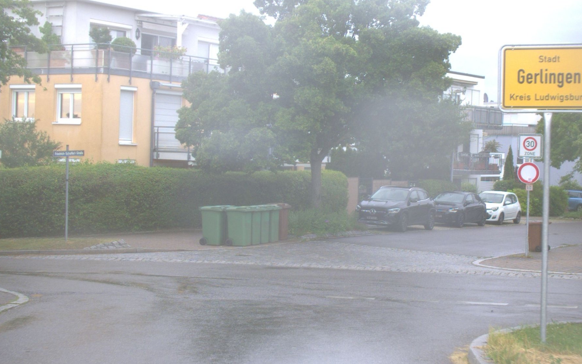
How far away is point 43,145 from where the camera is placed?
38.3 m

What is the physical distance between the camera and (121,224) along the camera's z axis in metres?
34.6

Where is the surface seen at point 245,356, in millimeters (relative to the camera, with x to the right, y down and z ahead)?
(-417, 1578, 10174)

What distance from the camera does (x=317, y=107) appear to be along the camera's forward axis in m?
32.0

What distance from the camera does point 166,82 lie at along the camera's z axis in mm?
43171

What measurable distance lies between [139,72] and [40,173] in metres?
8.06

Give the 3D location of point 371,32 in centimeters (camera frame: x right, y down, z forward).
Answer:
(246, -452, 3397)

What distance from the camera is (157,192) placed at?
3464cm

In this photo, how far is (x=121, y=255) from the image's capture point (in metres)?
27.8

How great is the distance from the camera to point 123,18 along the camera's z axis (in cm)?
4539

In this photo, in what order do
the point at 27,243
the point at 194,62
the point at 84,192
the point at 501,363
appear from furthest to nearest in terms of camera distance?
the point at 194,62
the point at 84,192
the point at 27,243
the point at 501,363

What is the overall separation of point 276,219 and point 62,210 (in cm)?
735

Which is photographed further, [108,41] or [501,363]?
[108,41]

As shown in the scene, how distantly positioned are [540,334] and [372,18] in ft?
80.2

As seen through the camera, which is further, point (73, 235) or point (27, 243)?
point (73, 235)

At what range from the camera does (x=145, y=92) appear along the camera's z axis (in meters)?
42.2

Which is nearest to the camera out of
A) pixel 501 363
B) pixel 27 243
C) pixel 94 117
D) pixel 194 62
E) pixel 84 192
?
pixel 501 363

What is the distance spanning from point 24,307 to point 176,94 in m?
29.3

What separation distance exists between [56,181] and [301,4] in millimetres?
9776

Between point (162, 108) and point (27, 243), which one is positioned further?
point (162, 108)

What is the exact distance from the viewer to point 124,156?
135 ft

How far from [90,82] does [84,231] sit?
26.6 ft

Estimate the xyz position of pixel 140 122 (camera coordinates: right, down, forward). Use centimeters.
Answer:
(-572, -225, 4225)
